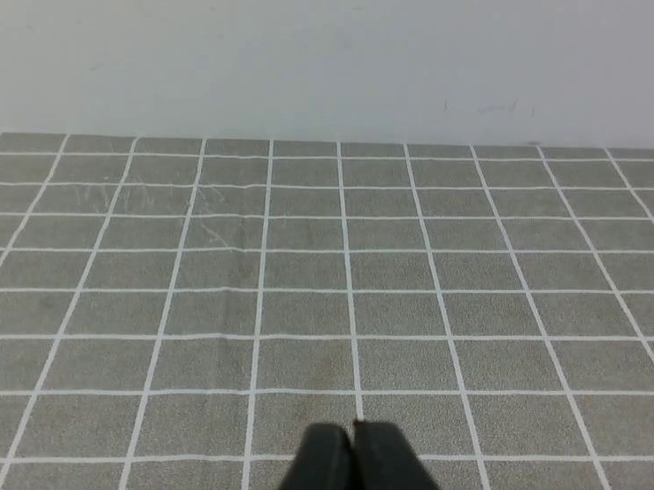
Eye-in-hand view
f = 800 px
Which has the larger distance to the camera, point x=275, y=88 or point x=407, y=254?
point x=275, y=88
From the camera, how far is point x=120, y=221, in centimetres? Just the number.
48.0
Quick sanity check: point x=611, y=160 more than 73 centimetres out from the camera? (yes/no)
No.
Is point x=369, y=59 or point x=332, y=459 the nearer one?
point x=332, y=459
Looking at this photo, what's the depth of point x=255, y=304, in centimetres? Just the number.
41.3
